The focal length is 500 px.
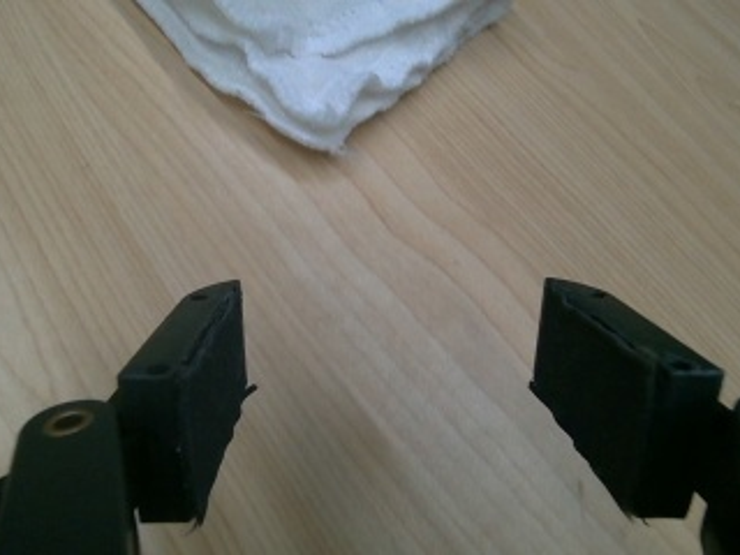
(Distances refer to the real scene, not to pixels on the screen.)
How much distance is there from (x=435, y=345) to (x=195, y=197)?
0.284 feet

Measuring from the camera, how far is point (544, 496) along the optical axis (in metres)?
0.145

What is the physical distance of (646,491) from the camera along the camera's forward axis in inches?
2.75

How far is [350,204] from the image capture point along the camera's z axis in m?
0.167

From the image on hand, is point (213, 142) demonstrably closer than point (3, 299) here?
No

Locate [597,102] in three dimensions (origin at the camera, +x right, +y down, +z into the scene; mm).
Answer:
(98, -75, 220)

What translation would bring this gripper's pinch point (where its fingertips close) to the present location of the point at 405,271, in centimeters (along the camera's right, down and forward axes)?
(0.7, -0.8, 4.9)

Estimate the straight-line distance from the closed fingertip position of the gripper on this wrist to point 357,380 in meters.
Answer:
0.040

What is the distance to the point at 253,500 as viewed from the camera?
12.5cm

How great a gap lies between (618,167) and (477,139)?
6.2cm

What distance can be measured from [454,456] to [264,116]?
12.2 centimetres

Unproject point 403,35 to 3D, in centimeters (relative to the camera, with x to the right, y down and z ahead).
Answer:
(1.2, -9.1, 19.0)

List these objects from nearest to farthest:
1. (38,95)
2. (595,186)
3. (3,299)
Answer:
(3,299)
(38,95)
(595,186)

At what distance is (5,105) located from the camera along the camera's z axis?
0.148m

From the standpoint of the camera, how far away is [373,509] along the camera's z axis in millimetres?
132

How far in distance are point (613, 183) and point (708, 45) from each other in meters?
0.124

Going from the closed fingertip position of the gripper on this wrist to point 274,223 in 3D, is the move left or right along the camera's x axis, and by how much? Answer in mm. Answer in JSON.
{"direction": "left", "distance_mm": 34}

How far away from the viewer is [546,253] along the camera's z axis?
180mm

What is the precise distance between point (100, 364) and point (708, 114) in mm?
270

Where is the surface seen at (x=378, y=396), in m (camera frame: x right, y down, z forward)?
(0.002, 0.034, 0.144)

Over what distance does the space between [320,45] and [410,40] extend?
0.129ft

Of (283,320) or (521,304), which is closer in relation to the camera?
(283,320)

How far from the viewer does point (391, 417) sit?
143 millimetres

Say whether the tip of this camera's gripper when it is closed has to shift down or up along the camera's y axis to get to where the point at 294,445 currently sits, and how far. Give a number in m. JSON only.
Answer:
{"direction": "down", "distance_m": 0.038}

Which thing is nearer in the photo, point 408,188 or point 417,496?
point 417,496

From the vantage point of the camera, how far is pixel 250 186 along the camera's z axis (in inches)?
6.27

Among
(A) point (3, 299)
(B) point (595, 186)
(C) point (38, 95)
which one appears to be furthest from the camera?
(B) point (595, 186)
